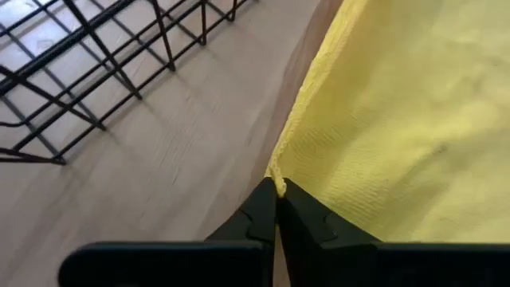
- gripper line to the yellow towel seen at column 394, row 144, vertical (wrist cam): 1.0 centimeters up
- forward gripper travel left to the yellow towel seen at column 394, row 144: 3.2 centimeters
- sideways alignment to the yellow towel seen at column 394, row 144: 6.2 centimeters right
